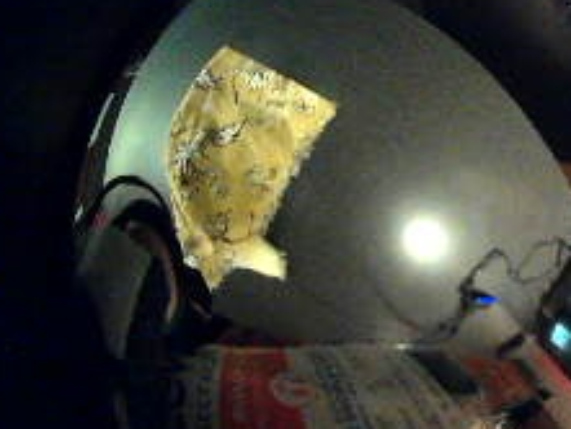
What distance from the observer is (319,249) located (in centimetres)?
34.7

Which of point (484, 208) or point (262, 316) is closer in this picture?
point (484, 208)

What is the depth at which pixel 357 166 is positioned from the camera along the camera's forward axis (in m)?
0.30

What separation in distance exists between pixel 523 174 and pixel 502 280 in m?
0.25

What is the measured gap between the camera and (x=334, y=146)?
11.86 inches

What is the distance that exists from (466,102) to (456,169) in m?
0.12

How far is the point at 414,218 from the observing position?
293 mm

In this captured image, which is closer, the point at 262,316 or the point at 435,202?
the point at 435,202

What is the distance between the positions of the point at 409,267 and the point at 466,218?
0.455ft

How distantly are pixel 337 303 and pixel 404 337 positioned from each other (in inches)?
7.15

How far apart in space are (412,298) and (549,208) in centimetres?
39.1

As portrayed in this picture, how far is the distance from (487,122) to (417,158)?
15.3 centimetres

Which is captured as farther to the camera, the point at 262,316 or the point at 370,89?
the point at 262,316

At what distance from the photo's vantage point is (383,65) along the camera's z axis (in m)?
0.26

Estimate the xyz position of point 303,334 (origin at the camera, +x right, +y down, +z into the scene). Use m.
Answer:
(0.016, 0.247, 0.413)

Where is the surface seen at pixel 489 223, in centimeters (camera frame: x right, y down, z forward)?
(35.6, 0.8, 25.1)

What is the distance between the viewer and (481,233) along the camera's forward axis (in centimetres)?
26.0

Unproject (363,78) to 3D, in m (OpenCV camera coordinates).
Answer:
(0.087, -0.205, 0.268)

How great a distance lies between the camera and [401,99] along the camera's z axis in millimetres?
260

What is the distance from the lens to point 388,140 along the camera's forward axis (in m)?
0.28

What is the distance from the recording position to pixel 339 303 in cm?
36.8
